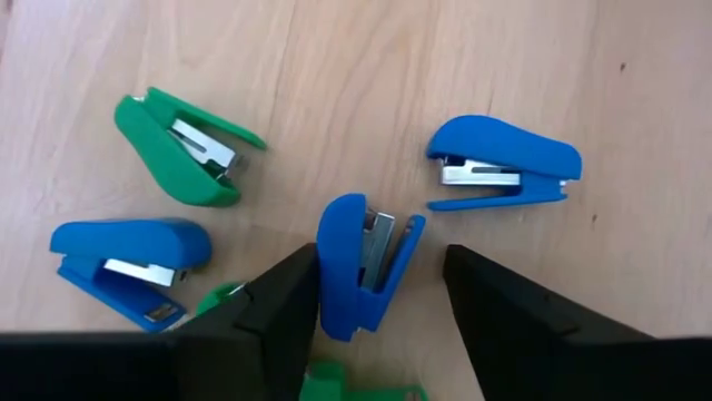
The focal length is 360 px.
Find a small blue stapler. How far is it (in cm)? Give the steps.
Location: (359, 279)
Edge pixels: (325, 330), (377, 211)
Span in the image = sqrt((377 - 325)^2 + (330 - 211)^2) = 130 px
Physical span: about 3.7 cm
Distance = focal length * physical span / span in the image = 360 * 3.7 / 130 = 10.2 cm
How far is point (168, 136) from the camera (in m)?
0.099
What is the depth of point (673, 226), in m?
0.107
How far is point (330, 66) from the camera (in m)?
0.114
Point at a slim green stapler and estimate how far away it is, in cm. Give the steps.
Location: (189, 160)
Edge pixels: (115, 120), (229, 173)
Span in the image = sqrt((229 - 115)^2 + (173 - 120)^2) = 126 px
Physical span: about 3.5 cm
Distance = focal length * physical span / span in the image = 360 * 3.5 / 126 = 10.0 cm
